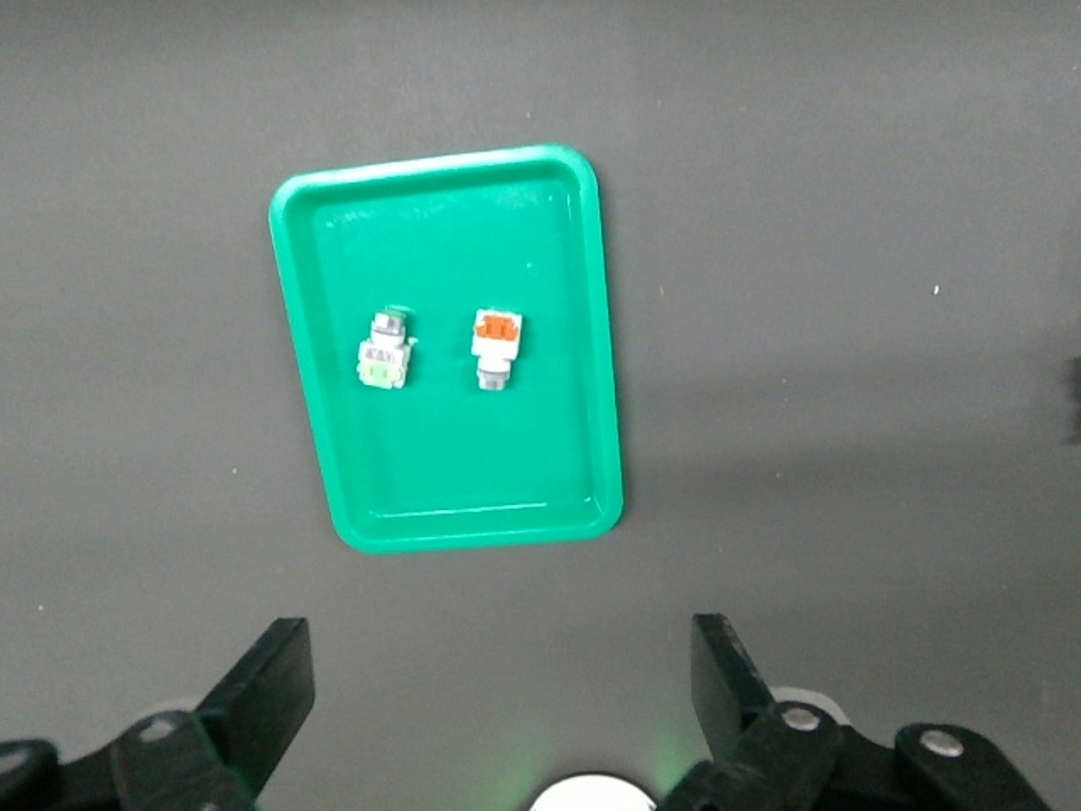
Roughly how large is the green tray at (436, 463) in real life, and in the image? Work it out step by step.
Actual size ≈ 33.3 cm
Opposite edges: (428, 159), (471, 547)
Size in the image = √((471 − 428)² + (547 − 159)²) = 390 px
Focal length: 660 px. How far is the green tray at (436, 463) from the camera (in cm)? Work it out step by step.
Distance from the camera = focal length × actual size ÷ size in the image = 660 × 33.3 ÷ 390 = 56.4 cm
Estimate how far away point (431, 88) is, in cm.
51.5
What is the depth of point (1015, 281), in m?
0.529
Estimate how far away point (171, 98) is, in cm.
52.8
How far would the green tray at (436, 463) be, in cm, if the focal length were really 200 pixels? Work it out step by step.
Distance from the camera = focal length × actual size ÷ size in the image = 200 × 33.3 ÷ 390 = 17.1 cm
